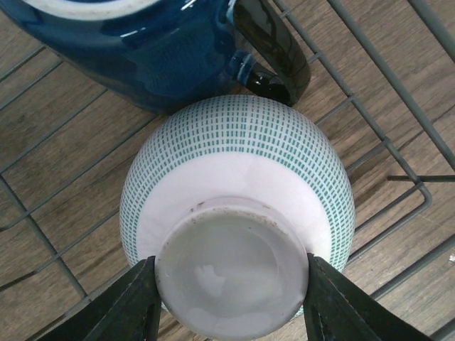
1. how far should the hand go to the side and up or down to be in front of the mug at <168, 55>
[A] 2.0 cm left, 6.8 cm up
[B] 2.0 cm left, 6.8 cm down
[A]
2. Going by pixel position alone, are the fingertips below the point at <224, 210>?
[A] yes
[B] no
[A]
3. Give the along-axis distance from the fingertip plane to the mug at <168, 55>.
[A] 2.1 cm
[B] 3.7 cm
[A]
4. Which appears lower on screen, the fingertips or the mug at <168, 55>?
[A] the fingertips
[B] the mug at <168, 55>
[A]
